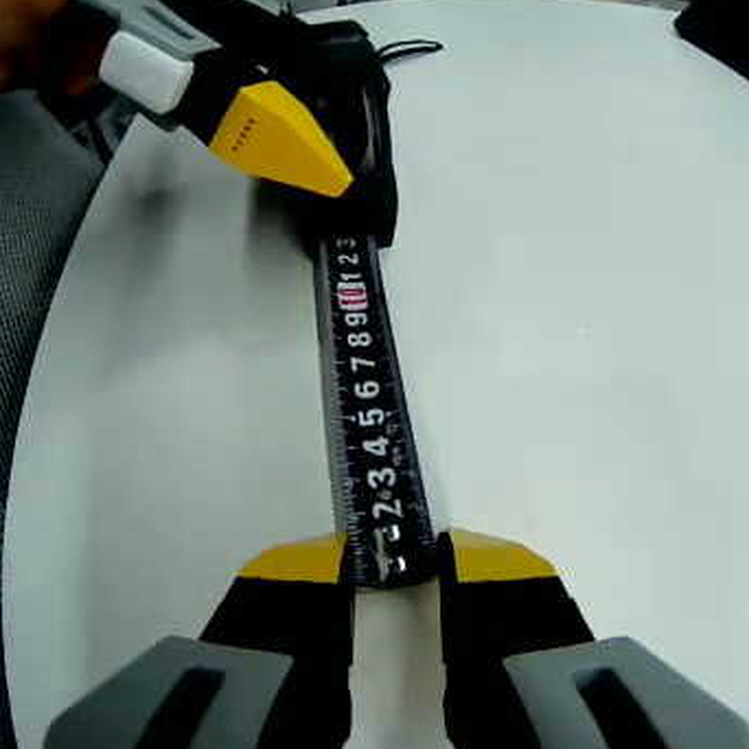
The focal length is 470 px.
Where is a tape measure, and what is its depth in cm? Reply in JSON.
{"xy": [382, 502], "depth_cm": 11.9}
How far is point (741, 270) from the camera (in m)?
0.18
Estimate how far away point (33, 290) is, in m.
0.21
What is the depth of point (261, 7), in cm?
16.9
